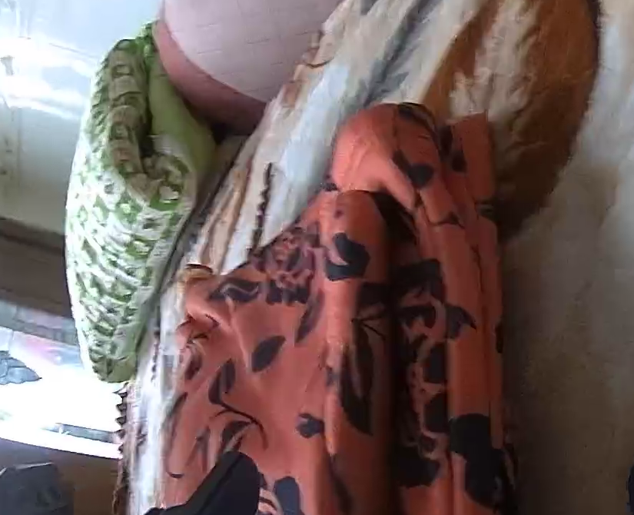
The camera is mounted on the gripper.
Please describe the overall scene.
The photo shows several soft fabric items together, seen at a tilted angle. There is an orange cloth with a black floral print on a brown and cream blanket, with a green-and-white patterned item and a pale, checked item nearby. Bright light appears at the left side, and dark parts of what appears to be the gripper are visible at the bottom.
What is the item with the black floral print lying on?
It is lying on a fluffy blanket patterned in brown, cream and white.
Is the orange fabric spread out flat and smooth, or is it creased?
The orange fabric is creased, with several visible folds.
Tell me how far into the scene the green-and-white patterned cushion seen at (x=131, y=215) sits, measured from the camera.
Maybe 566 millimeters.
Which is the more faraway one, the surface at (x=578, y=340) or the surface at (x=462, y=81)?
It would be the surface at (x=462, y=81).
